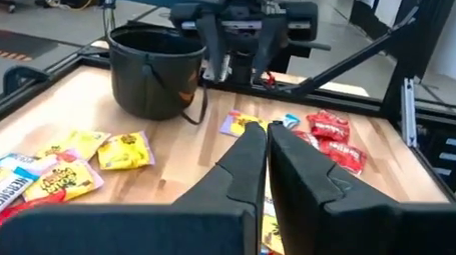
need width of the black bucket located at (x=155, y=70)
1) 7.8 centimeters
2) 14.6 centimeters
2)
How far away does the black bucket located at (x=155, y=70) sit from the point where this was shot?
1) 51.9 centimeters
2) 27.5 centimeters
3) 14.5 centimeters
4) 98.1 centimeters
1)
